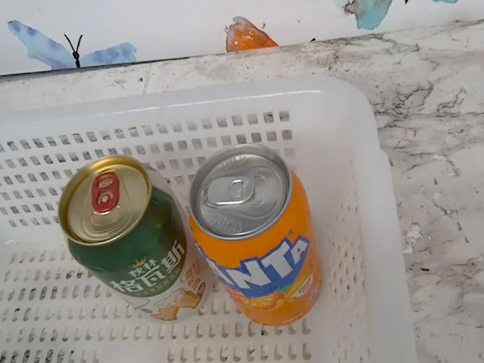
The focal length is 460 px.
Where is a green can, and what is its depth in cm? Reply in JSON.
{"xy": [120, 218], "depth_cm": 23.8}
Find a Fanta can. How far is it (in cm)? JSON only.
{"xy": [253, 227], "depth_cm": 21.9}
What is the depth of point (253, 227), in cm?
21.9
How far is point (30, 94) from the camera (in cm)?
49.2
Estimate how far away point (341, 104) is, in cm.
27.1
